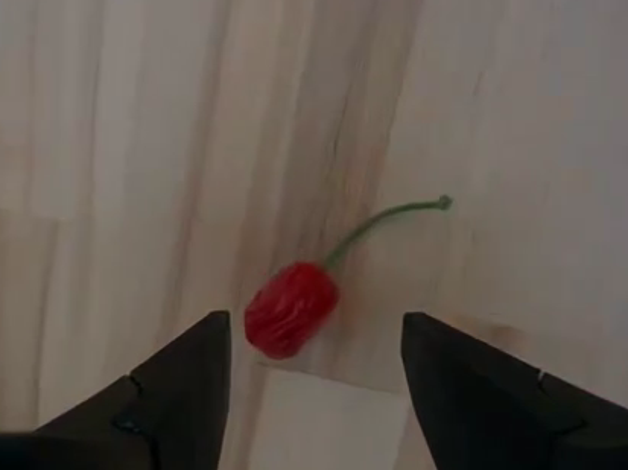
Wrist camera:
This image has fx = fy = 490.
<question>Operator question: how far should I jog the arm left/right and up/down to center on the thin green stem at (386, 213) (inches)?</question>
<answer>right: 0.8, up: 0.8</answer>
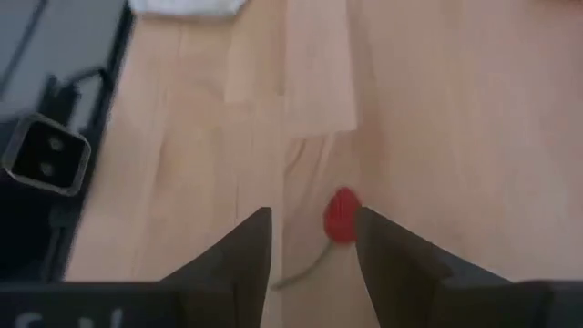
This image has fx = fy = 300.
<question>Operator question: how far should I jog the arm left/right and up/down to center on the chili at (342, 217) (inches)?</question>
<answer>right: 0.7, down: 1.0</answer>
